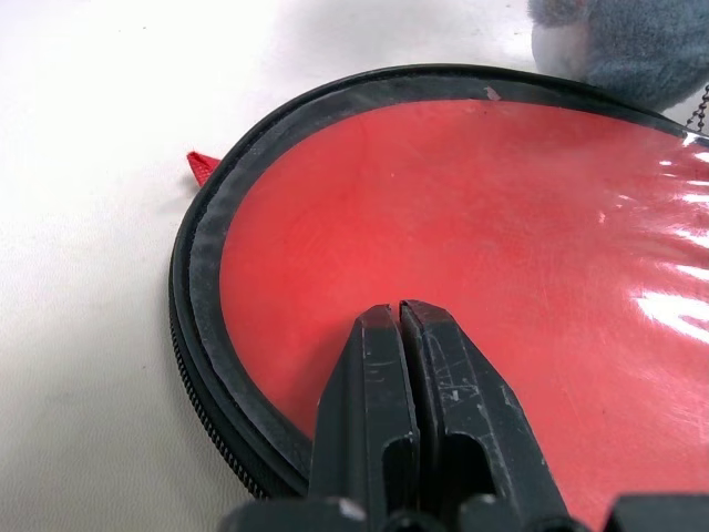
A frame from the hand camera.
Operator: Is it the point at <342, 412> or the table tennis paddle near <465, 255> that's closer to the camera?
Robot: the point at <342, 412>
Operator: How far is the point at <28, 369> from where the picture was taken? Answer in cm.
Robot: I'd say 12.0 centimeters.
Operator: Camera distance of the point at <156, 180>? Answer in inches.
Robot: About 6.7 inches from the camera.
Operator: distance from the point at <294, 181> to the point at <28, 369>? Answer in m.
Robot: They're about 0.094 meters apart.
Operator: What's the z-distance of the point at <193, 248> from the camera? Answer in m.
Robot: About 0.119 meters.
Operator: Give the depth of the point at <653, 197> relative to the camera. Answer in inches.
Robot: It's 5.8 inches away.
